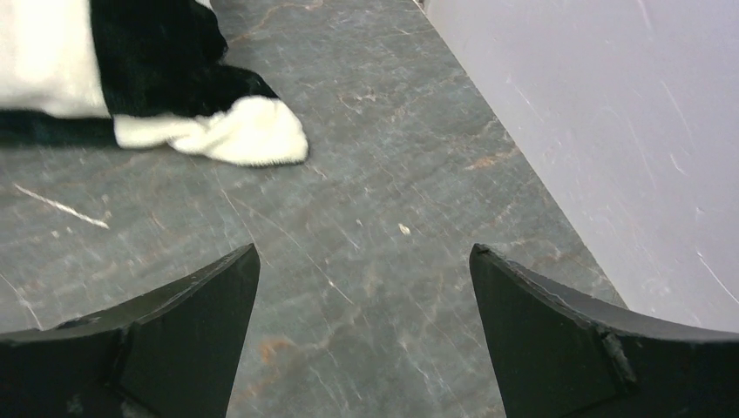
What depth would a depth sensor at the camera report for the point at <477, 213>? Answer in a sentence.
The point at <477, 213> sits about 12.1 inches away.
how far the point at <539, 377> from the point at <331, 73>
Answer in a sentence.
My estimate is 13.5 inches.
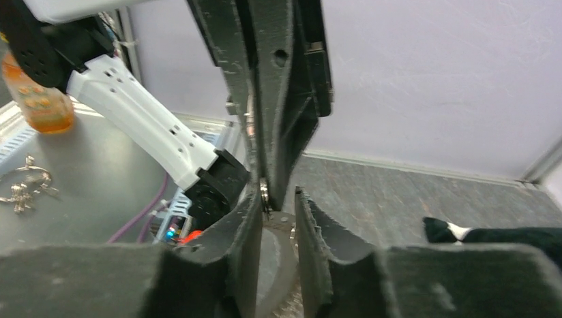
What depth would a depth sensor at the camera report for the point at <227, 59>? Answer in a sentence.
The point at <227, 59> sits about 6.2 inches away.
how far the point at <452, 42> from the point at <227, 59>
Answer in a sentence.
My estimate is 22.9 inches.
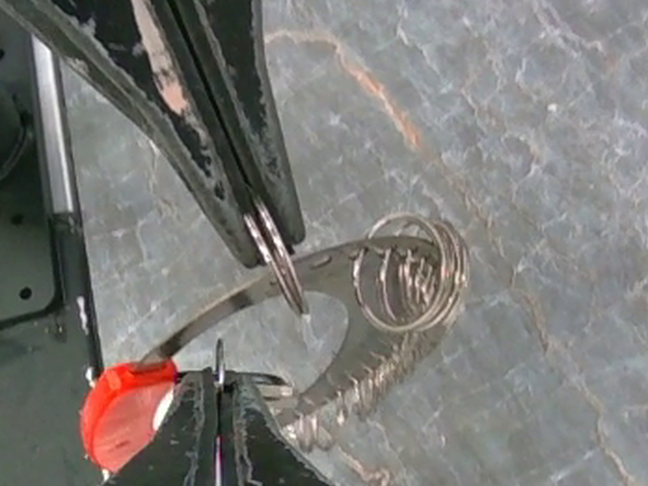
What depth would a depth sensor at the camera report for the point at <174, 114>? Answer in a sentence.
The point at <174, 114> sits about 4.5 inches away.
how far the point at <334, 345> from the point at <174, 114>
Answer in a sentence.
My estimate is 9.8 inches.
